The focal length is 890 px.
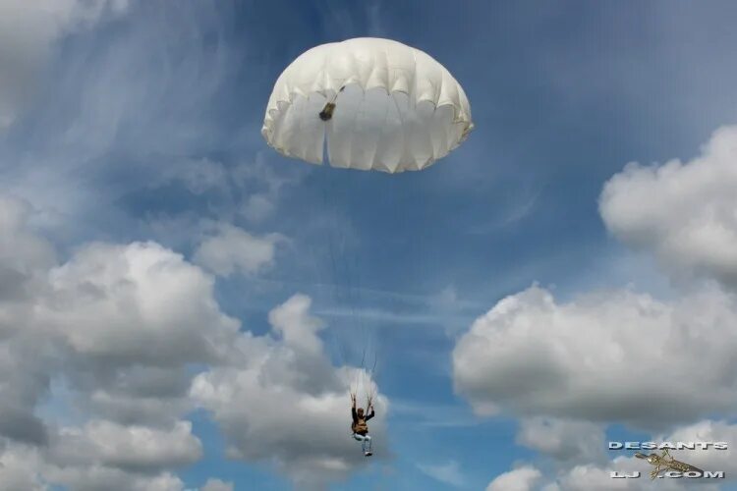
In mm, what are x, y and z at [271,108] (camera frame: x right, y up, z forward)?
(-5185, 7343, 47406)

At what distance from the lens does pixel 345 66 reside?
4441cm

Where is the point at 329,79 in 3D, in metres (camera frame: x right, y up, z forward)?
(-1.94, 8.35, 44.34)

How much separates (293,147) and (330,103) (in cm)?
373

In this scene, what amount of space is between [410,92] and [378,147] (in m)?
5.33

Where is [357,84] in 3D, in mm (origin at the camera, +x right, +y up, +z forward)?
(-583, 8283, 45625)

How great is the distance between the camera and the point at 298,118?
48281 millimetres

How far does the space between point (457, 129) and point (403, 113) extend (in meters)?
3.15

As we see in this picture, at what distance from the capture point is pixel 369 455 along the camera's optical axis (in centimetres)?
4531

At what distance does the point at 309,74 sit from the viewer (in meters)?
45.4

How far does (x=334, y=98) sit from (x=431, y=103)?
503 cm

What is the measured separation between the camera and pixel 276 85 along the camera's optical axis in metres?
47.9

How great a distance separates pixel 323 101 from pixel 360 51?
437cm

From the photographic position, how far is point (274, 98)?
156ft

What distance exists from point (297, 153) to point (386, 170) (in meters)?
5.14

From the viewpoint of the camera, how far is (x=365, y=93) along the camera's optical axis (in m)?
48.3

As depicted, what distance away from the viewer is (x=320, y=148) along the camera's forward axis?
162 feet

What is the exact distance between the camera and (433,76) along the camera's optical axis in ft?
150
